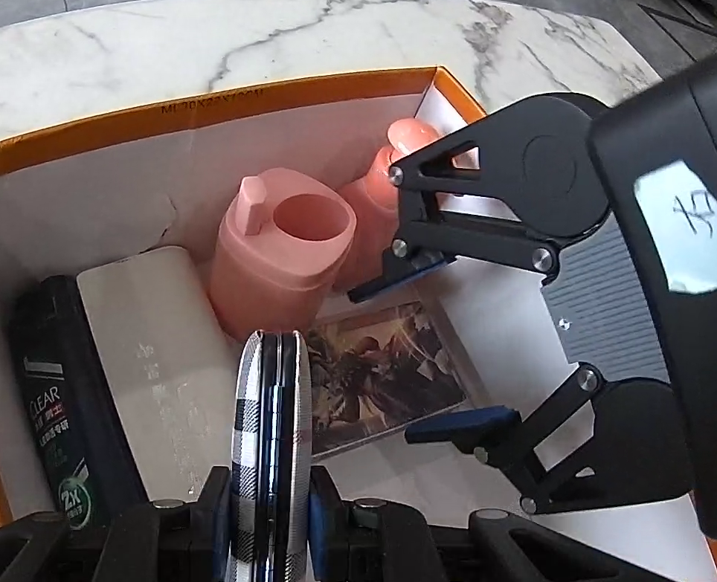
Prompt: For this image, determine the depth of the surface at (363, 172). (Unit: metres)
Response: The depth is 0.262 m.

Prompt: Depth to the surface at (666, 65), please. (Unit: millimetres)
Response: About 1775 mm from the camera.

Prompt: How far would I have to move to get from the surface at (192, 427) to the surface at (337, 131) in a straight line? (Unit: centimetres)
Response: Around 13.8 cm.

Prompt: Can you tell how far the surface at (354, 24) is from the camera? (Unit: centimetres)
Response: Estimated at 44.6 cm.

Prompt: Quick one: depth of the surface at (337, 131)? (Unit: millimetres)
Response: Looks like 233 mm.

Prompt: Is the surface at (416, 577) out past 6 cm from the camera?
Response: Yep

